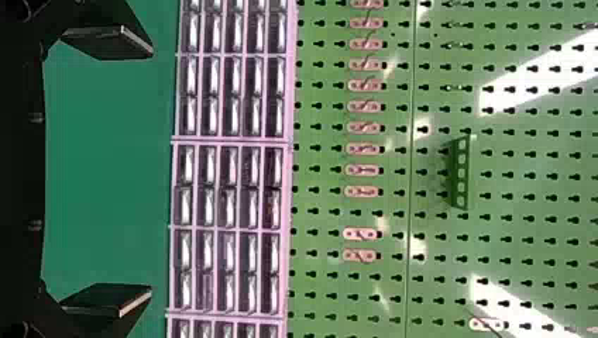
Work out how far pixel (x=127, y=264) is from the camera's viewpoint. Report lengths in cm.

44.9 cm.

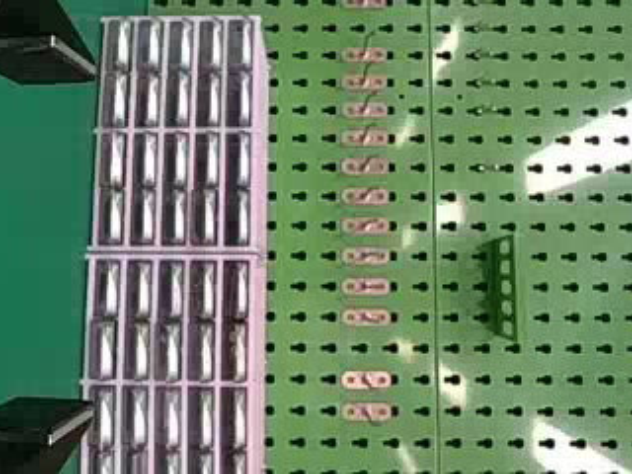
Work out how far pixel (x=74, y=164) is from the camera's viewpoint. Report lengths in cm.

51.5 cm.

